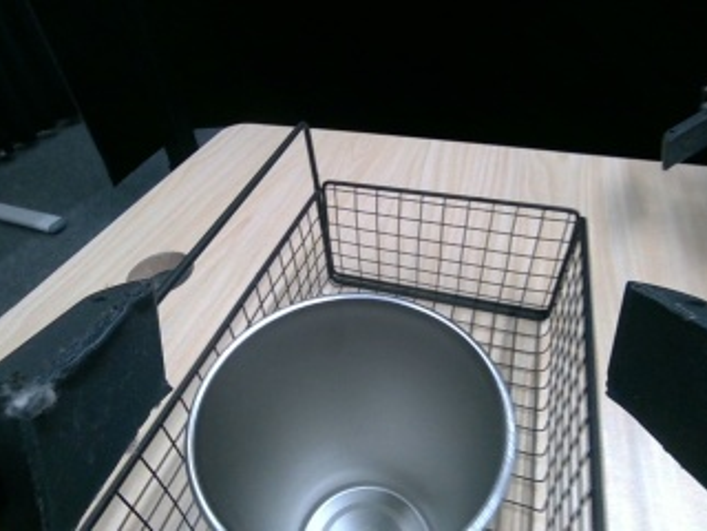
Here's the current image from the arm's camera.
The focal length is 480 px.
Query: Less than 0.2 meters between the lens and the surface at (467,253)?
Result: nope
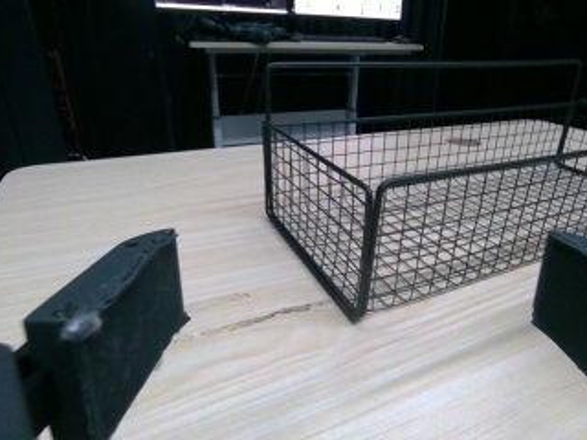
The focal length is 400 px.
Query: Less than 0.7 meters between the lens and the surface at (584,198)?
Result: yep
